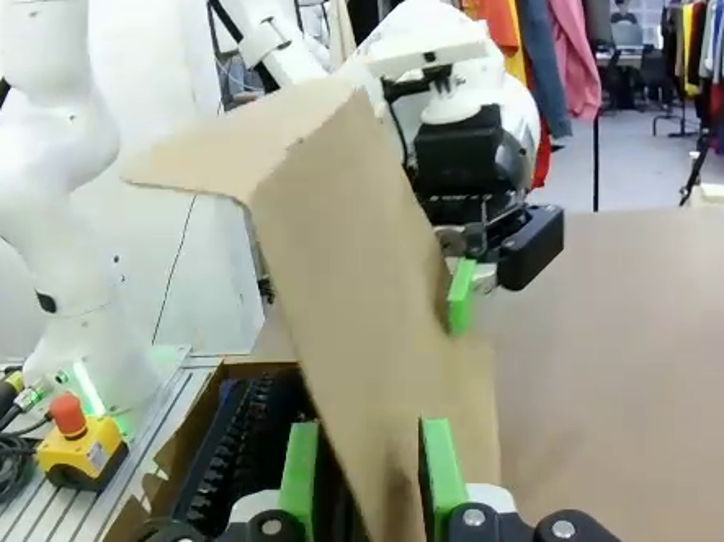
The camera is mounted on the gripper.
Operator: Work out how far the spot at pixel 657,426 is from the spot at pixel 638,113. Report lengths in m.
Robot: about 6.4 metres
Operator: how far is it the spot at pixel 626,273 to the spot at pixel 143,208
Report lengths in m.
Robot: about 1.4 metres
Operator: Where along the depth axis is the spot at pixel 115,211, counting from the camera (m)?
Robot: about 1.6 metres
